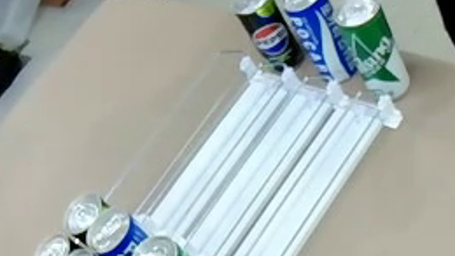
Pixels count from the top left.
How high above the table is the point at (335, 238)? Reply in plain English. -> Its height is 0.000 m.
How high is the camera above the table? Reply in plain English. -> It's 0.560 m up.
